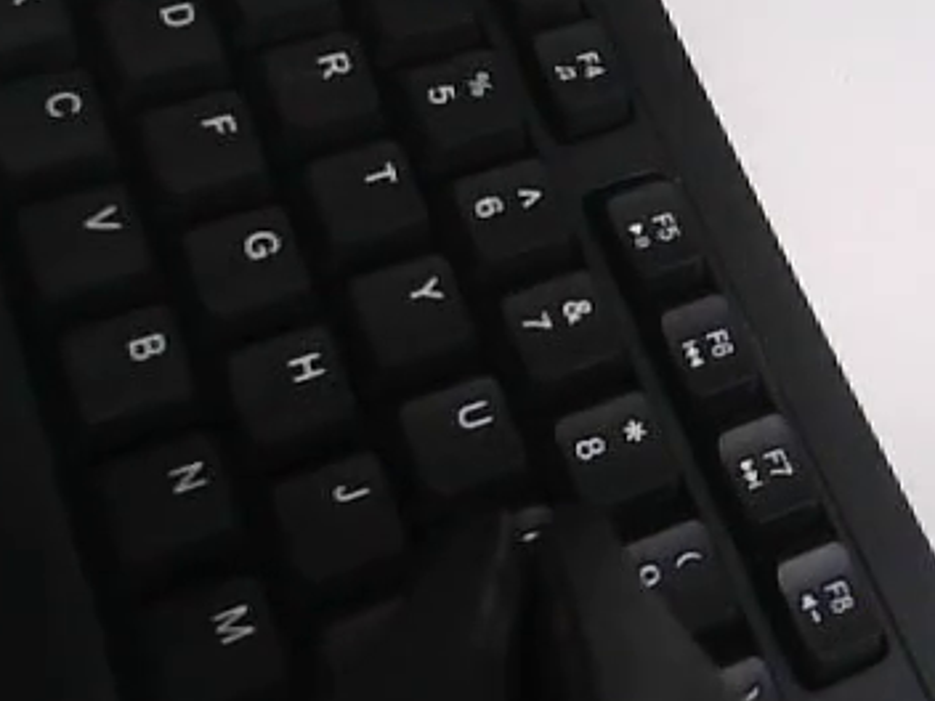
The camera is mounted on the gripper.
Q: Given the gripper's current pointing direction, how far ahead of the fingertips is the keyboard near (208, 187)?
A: Approximately 0.078 meters.
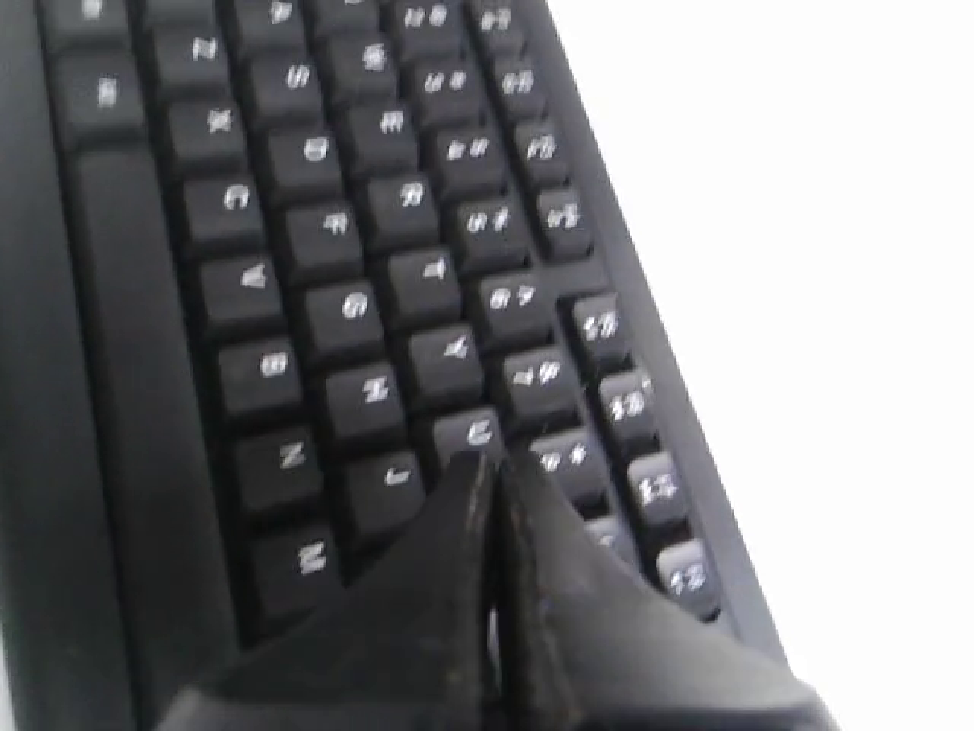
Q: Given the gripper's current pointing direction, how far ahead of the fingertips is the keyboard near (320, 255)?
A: Approximately 0.059 meters.
